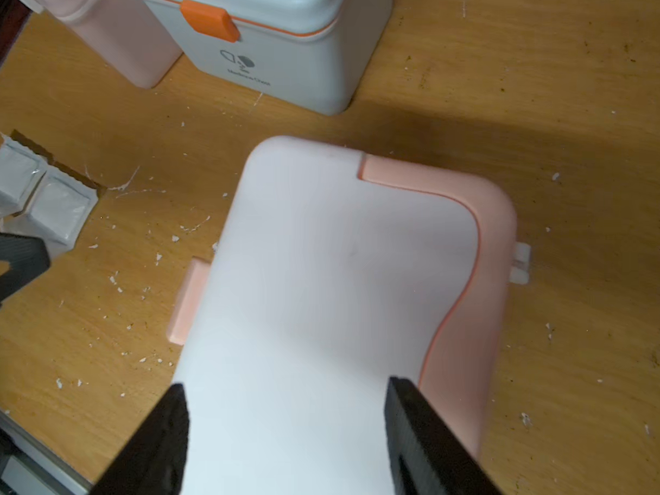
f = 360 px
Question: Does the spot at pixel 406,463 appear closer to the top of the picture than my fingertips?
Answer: No

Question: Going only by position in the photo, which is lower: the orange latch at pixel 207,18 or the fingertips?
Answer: The fingertips

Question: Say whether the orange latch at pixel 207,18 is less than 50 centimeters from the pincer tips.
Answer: Yes

